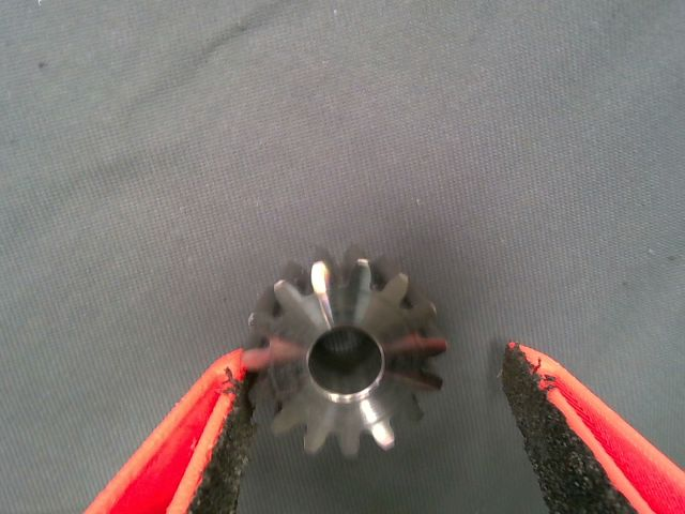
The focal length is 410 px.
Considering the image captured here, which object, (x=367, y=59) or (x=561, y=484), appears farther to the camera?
(x=367, y=59)

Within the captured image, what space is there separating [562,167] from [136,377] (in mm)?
125

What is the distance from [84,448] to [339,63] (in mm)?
121

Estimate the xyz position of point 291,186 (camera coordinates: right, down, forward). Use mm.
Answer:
(-13, -20, 104)

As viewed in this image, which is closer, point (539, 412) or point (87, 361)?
point (539, 412)

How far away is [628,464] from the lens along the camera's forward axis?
6.4 centimetres

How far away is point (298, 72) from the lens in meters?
0.101

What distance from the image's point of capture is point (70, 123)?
9.9 centimetres

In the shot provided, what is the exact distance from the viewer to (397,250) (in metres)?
0.108

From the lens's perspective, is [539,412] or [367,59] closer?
[539,412]

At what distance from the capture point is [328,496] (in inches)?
4.55

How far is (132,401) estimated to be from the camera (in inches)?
4.25

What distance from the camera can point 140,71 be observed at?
9.9 centimetres

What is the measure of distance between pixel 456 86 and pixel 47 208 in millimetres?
107

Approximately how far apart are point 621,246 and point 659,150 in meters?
0.027

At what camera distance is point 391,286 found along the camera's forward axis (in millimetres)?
85

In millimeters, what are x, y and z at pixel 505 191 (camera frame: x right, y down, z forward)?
(42, -19, 108)

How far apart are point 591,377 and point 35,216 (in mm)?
154

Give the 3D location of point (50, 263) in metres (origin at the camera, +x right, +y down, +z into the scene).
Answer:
(-0.074, 0.000, 0.103)

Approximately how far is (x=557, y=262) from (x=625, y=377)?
40mm

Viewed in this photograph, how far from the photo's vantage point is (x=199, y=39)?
0.099 m
